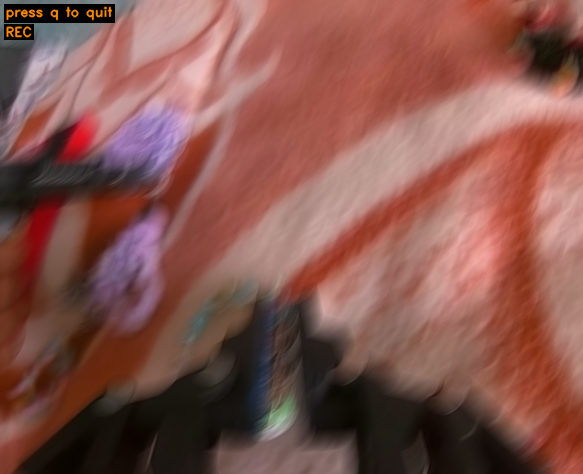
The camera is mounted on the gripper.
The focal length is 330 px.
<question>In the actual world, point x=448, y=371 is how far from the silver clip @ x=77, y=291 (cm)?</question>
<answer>26.5 cm</answer>
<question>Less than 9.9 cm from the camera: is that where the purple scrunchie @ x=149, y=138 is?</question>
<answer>No</answer>
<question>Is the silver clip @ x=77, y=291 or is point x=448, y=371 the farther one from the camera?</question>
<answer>The silver clip @ x=77, y=291</answer>
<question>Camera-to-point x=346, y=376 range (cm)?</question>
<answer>7.3 cm</answer>
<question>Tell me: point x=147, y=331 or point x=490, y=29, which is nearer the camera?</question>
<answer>Point x=147, y=331</answer>
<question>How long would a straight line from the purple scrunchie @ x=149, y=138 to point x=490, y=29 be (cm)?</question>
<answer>28.2 cm</answer>
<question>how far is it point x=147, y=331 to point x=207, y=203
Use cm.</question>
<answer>9.2 cm</answer>
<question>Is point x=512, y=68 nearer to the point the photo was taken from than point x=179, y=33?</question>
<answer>Yes</answer>
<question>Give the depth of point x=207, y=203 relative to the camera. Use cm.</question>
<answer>21.3 cm</answer>
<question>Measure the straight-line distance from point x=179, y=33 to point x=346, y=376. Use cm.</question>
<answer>49.0 cm</answer>
